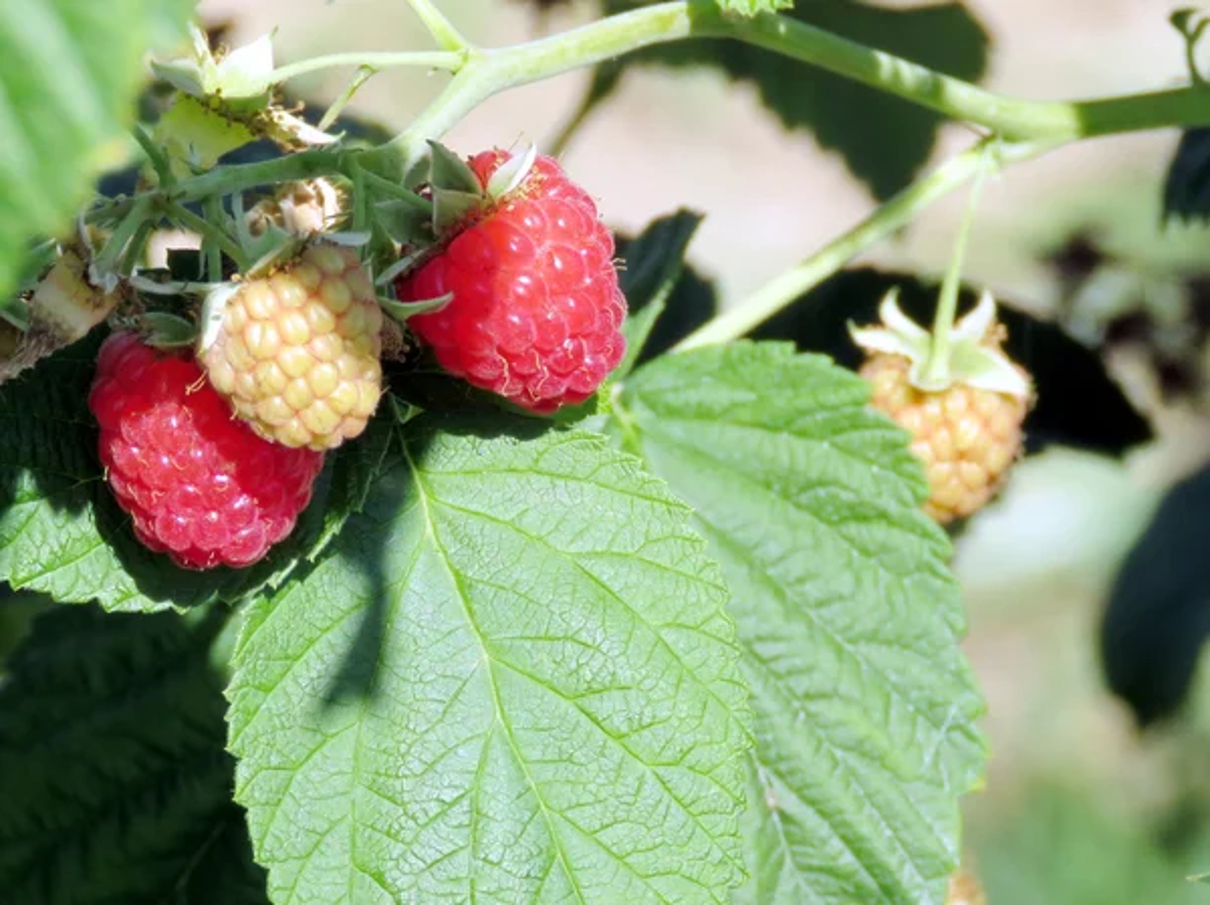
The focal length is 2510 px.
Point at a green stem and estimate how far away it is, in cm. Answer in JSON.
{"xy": [850, 244], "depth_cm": 22.2}
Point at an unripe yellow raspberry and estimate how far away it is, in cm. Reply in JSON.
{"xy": [950, 402], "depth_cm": 23.1}
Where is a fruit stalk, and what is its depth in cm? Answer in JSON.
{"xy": [954, 277], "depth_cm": 22.4}
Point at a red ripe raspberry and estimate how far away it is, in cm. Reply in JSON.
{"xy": [525, 293], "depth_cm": 18.7}
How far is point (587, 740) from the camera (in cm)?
19.1
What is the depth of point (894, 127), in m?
0.29
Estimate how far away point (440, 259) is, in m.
0.18
